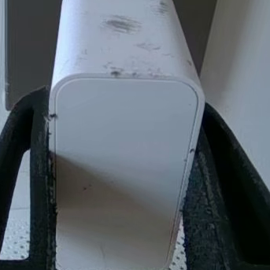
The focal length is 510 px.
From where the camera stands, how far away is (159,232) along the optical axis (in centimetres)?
11.4

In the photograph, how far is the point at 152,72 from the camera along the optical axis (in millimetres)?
93

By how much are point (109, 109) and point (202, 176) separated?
0.070 ft

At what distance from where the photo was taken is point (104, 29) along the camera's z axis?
10.5cm

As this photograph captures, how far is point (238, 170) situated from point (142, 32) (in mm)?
33

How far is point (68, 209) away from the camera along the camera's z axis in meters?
0.107

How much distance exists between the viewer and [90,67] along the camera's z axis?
9.2 cm

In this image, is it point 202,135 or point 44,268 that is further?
point 202,135

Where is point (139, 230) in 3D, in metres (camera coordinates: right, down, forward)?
(0.000, 0.020, 0.112)

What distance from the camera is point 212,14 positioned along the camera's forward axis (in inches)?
8.55

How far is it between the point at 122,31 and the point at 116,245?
0.151 ft

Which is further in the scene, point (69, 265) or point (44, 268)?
point (69, 265)

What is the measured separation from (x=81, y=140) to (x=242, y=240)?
3.3 cm

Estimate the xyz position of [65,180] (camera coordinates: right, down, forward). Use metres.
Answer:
(-0.014, 0.009, 0.102)

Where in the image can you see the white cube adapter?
[124,177]

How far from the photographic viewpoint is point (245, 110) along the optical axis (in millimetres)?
260

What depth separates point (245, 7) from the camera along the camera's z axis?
0.227 m
